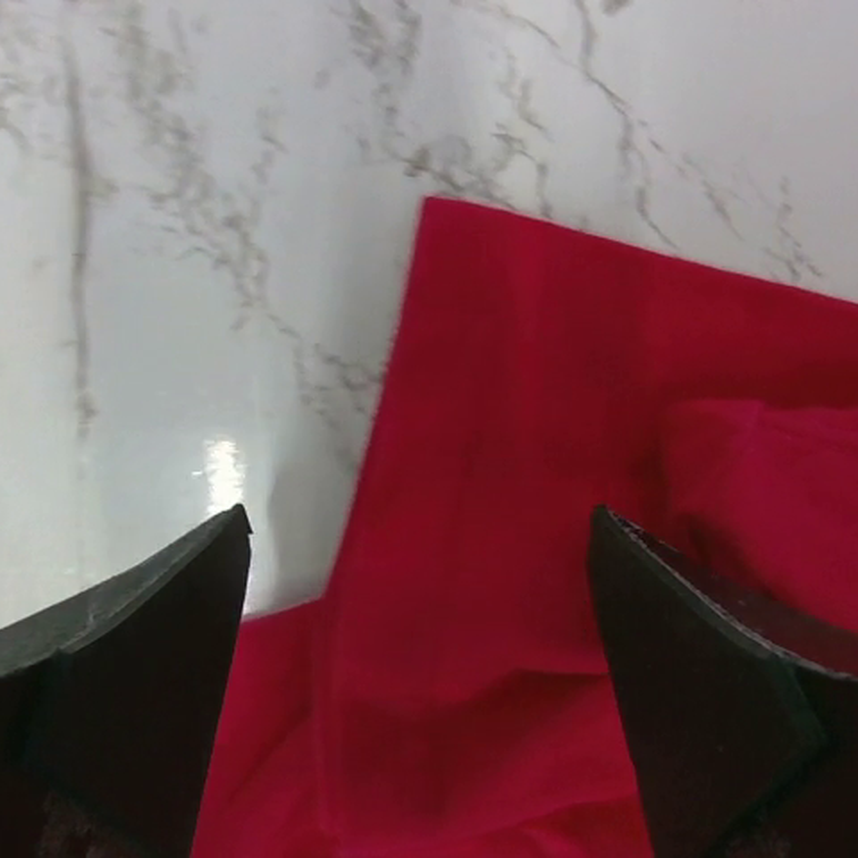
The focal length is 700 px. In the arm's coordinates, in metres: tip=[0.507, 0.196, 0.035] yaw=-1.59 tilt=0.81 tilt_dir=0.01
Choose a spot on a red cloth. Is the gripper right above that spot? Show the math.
Red cloth: at (426, 710)
Spot straight below the gripper: (419, 516)
Gap right in the image ≈ 0.002 m
Gap up in the image ≈ -0.044 m
Image right, in the arm's axes = (cos(yaw), sin(yaw)) = (cos(-1.59), sin(-1.59)) = (-0.019, -1.000)
Image up, in the arm's axes = (-sin(yaw), cos(yaw)) = (1.000, -0.019)
Move = gap right * image right + gap up * image up = 0.002 * (-0.019, -1.000) + (-0.044) * (1.000, -0.019) = (-0.044, -0.001) m
New position = tip + move = (0.507, 0.196) + (-0.044, -0.001) = (0.463, 0.195) m
Distance to move = sqrt((-0.044)^2 + (-0.001)^2) = 0.044 m
Lined up (within 0.02 m)? 0.044 >= 0.02, so no
